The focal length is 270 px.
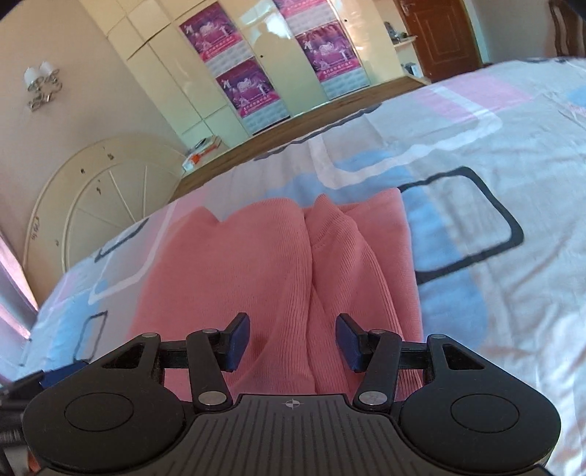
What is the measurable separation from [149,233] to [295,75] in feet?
6.70

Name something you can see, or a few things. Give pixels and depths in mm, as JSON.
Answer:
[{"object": "bed", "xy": [476, 175], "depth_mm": 200}]

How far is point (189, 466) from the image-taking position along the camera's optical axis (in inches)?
1.36

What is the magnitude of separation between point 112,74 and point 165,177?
3.575 ft

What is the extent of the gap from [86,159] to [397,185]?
5.615ft

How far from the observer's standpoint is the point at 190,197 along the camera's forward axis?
521mm

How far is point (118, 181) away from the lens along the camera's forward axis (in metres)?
1.44

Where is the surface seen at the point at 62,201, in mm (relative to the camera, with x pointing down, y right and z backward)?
(-255, -1187, -1018)

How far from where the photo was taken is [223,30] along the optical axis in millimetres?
1627

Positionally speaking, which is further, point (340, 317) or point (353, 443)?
point (340, 317)

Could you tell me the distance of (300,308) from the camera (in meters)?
0.15

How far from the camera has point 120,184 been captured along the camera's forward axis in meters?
1.46

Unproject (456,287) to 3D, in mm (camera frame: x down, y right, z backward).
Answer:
(24, 109, -155)

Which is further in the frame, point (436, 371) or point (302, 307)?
point (302, 307)

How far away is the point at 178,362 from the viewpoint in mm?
84

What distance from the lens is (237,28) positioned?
162.1 cm

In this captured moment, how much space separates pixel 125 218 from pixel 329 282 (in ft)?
5.41

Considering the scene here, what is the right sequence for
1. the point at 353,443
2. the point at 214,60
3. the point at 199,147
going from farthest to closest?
the point at 199,147
the point at 214,60
the point at 353,443
